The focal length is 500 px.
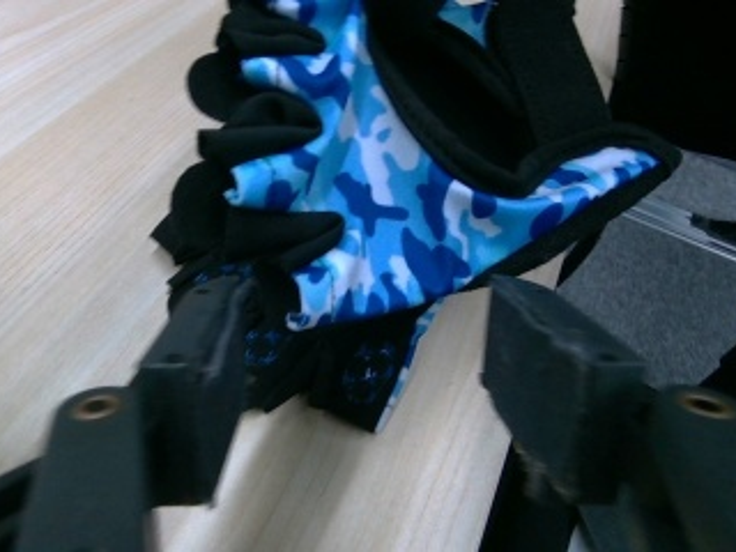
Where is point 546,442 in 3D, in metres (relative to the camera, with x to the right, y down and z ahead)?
(0.027, 0.026, 0.080)

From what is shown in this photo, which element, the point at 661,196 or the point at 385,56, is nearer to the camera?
the point at 385,56

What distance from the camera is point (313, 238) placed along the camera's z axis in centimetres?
10.5

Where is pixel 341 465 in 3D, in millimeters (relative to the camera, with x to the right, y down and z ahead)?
(-7, 50, 131)

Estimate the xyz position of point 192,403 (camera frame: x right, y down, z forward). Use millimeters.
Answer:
(-24, 18, 67)

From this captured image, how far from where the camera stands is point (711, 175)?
143.6cm

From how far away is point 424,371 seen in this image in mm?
152

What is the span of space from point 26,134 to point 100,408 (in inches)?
6.07

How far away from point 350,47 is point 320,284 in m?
0.054

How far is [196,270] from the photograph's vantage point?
5.85 inches

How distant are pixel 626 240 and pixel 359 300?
127.0cm

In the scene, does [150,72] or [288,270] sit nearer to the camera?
[288,270]

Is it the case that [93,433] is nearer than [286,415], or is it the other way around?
[93,433]

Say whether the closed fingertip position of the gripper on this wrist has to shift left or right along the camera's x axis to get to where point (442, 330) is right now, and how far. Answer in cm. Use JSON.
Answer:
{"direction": "right", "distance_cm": 2.3}

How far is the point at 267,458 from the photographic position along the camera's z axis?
5.04 inches

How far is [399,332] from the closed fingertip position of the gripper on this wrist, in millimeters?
30

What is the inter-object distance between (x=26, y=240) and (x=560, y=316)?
0.501 feet

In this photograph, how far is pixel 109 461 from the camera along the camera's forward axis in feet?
0.180

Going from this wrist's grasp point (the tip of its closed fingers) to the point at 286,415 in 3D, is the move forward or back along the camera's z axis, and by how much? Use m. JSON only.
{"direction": "forward", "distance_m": 0.021}

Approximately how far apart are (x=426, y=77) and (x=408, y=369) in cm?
7.8

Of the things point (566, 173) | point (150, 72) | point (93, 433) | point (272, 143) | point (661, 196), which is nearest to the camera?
point (93, 433)

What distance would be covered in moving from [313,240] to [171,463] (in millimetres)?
52

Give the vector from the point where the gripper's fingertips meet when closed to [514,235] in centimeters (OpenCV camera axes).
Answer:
(3.3, -1.7, 0.4)

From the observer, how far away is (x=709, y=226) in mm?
1313

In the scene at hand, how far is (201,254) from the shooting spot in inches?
6.03

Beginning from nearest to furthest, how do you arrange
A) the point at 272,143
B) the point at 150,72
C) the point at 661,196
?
the point at 272,143 → the point at 150,72 → the point at 661,196

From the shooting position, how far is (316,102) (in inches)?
4.26
